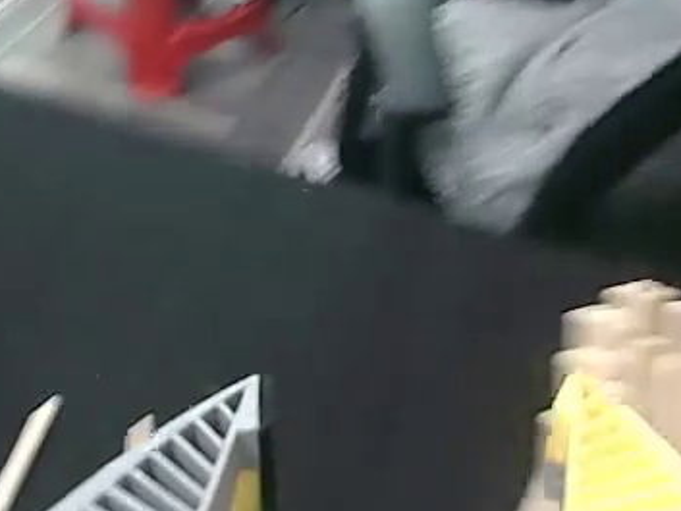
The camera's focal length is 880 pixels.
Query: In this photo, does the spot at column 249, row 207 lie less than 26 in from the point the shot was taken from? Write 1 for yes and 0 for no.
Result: 1
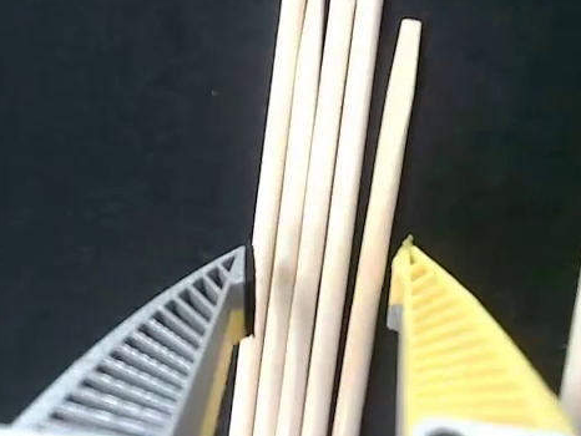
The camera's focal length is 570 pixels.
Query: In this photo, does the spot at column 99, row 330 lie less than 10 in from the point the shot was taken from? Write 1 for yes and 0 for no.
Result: 1
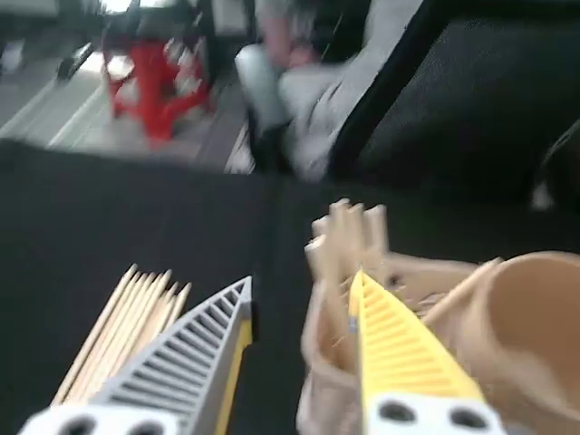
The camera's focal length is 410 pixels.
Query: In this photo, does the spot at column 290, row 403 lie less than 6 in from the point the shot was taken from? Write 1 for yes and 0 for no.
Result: 0
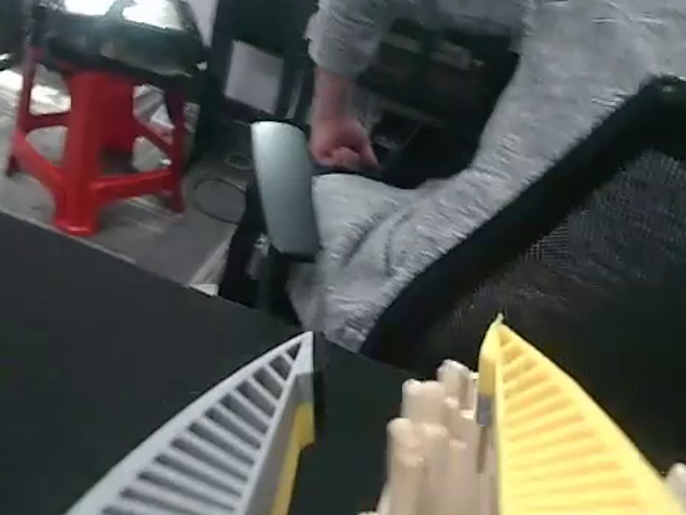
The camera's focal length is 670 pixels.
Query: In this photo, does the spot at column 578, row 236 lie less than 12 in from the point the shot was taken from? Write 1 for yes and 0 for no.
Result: 0
